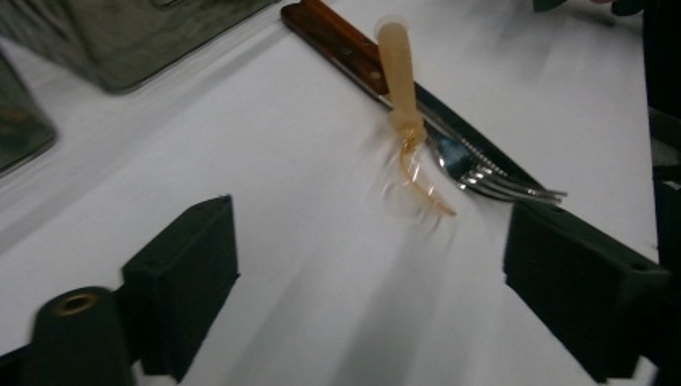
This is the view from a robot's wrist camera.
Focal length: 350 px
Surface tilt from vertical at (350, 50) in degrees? 80
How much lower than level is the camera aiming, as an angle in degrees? 53
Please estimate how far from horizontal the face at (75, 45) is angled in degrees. 87
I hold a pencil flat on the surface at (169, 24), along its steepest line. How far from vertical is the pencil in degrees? 0
